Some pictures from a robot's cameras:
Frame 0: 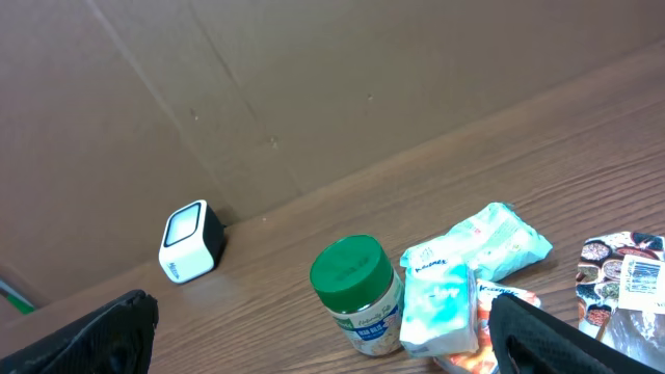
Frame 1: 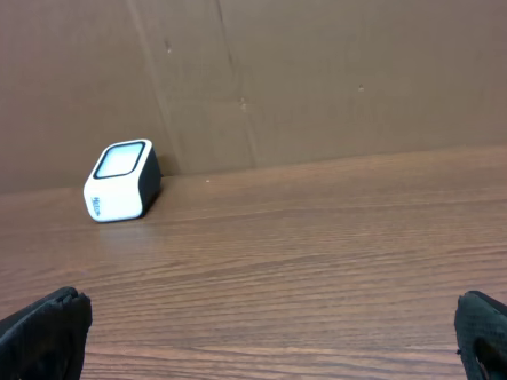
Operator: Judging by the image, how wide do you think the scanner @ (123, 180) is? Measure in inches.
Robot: 4.7
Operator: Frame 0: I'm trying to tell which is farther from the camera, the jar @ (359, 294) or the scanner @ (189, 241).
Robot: scanner
